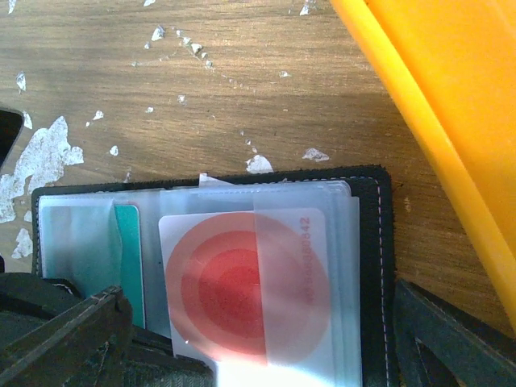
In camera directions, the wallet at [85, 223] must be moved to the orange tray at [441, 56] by 104 mm to the right, 38 mm up and 66 mm back.
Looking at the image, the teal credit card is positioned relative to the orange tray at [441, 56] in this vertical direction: down.
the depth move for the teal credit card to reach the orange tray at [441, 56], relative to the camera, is closer
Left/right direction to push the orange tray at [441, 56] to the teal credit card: left.
